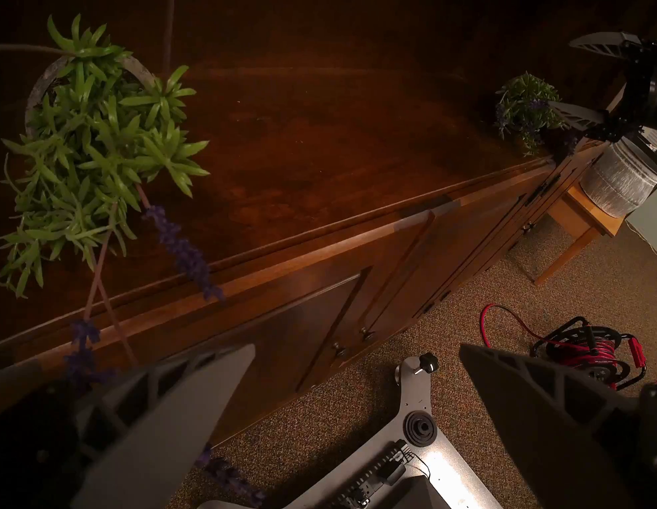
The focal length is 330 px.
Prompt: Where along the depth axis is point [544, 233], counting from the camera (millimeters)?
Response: 1796

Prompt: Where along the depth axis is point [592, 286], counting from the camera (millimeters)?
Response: 1629

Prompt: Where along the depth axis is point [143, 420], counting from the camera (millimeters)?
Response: 67

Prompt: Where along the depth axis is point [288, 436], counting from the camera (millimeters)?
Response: 830

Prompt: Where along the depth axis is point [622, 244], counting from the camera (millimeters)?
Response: 2102

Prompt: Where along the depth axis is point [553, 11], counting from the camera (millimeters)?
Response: 482

